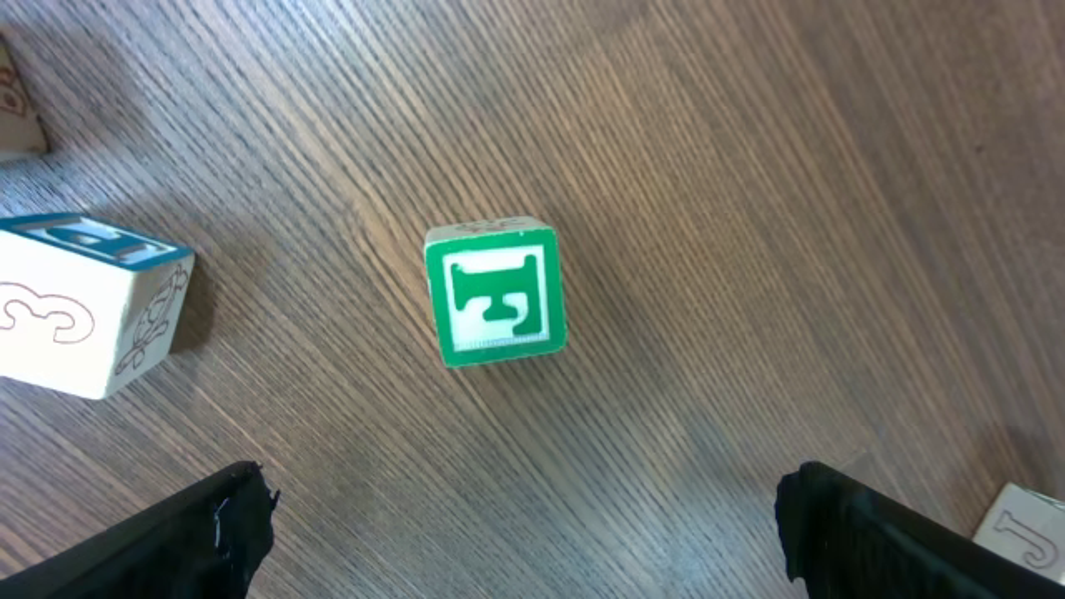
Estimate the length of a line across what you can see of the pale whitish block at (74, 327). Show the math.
Real span ≈ 4.0 cm
Opposite edges: (58, 390), (102, 223)
Apparent span = √((102 - 58)² + (390 - 223)²) = 173 px
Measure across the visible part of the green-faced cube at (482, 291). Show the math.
Real span ≈ 2.9 cm
Opposite edges: (432, 299), (559, 281)
Apparent span = √((559 - 432)² + (299 - 281)²) = 128 px
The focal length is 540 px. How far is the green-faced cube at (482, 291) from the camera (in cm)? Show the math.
Depth = focal length · real span / apparent span = 540 · 2.9 / 128 = 12.2 cm
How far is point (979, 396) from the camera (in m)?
0.192
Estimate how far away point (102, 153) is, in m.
0.130
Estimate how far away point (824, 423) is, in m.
0.184
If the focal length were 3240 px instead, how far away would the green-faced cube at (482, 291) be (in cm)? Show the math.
Depth = focal length · real span / apparent span = 3240 · 2.9 / 128 = 73.4 cm
